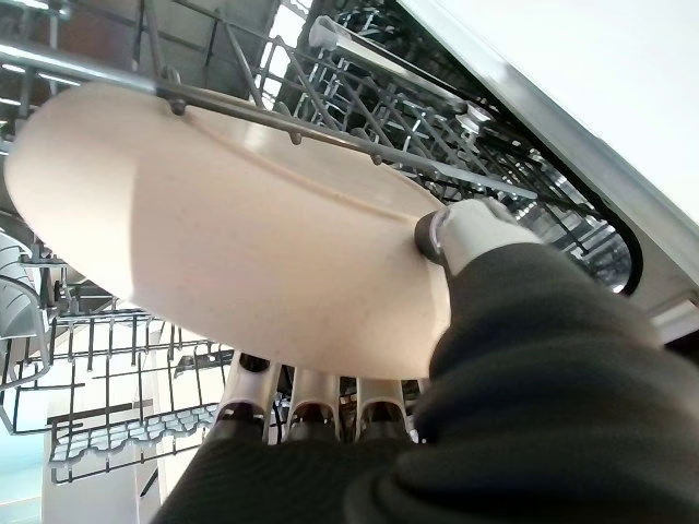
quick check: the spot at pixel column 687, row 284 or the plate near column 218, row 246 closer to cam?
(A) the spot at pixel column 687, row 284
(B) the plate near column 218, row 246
(B) the plate near column 218, row 246

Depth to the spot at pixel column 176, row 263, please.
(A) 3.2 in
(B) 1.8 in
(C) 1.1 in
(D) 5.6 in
(A) 3.2 in

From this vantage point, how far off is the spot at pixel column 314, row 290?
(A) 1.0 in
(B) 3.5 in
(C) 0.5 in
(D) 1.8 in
(B) 3.5 in

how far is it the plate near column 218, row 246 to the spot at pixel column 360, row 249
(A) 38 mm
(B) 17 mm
(A) 38 mm

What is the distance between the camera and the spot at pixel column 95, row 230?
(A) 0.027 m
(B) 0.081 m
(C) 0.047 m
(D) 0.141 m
(B) 0.081 m

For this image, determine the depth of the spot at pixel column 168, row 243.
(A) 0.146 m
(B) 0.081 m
(B) 0.081 m

